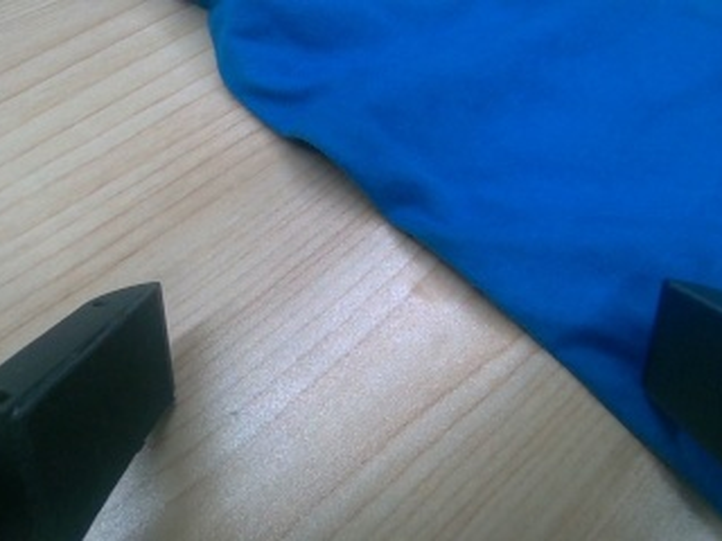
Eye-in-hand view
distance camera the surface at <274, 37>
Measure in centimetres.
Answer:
Around 13.3 centimetres.
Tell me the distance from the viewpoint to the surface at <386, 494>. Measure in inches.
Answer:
Around 3.5 inches.
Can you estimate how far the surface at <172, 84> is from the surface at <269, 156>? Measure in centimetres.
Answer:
Around 3.7 centimetres.
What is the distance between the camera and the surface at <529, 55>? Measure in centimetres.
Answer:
Around 13.2 centimetres.
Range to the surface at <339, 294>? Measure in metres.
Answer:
Around 0.107 metres.
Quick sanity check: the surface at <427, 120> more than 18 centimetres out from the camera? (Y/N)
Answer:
N.
